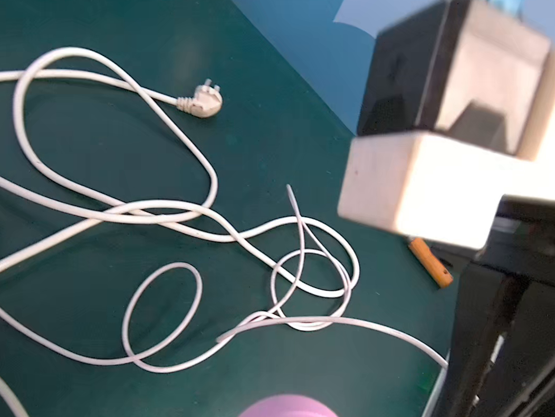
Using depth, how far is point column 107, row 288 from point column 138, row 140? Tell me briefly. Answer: Roughly 16.9 centimetres.
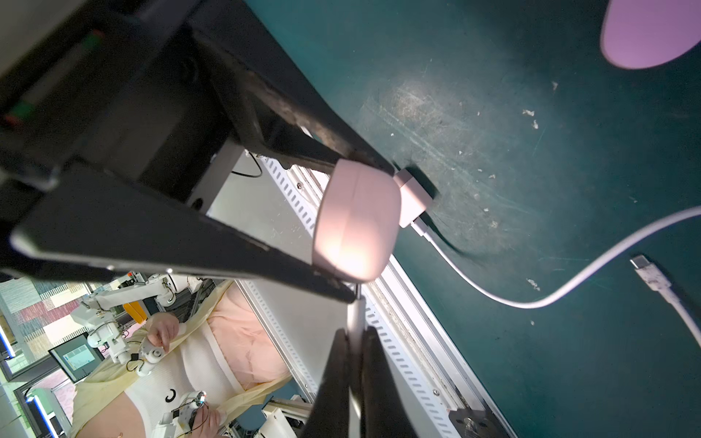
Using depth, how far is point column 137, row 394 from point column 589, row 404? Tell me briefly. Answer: Roughly 109.9 centimetres.
